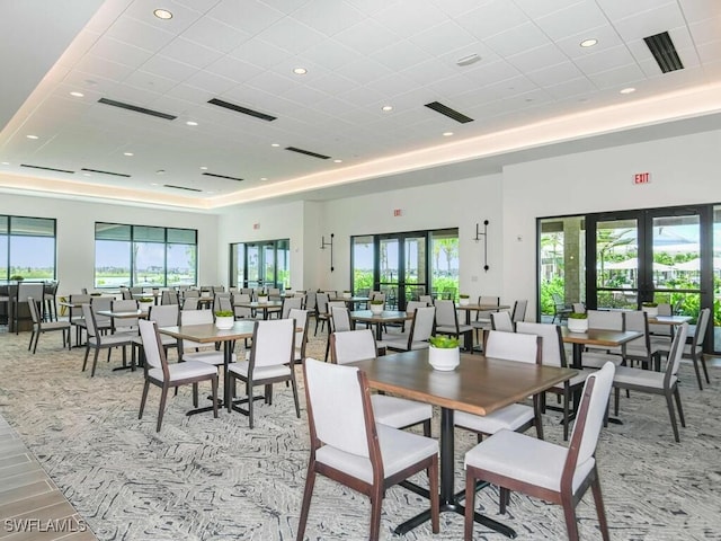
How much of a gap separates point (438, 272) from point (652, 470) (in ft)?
27.2

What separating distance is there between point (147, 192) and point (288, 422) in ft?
39.5

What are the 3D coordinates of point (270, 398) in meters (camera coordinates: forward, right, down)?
(4.82, -0.93, 1.33)

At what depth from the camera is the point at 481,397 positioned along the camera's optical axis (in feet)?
7.36

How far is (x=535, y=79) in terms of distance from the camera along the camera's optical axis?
19.2 feet

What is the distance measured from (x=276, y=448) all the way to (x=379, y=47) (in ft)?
13.5

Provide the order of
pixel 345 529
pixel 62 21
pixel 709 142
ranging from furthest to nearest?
pixel 709 142
pixel 62 21
pixel 345 529

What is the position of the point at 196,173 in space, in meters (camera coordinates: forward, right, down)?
(11.31, -3.99, -2.37)

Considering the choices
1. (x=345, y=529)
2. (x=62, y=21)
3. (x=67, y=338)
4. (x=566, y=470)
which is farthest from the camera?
(x=67, y=338)

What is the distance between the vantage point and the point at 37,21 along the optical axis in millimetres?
3895

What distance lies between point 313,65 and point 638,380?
15.2 feet

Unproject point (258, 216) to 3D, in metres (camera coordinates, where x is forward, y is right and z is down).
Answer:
(15.36, -3.37, -1.77)

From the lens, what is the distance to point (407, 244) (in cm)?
1200

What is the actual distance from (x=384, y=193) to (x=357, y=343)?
934cm

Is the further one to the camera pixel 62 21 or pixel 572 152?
pixel 572 152

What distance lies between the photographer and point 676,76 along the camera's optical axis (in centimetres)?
579

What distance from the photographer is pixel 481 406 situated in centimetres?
209

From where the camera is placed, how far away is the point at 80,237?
13.9 meters

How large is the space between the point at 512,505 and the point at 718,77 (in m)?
6.11

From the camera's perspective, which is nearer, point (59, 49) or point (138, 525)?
point (138, 525)

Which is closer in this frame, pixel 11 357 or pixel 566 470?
pixel 566 470

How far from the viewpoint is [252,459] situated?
11.2ft

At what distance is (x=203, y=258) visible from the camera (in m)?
16.9
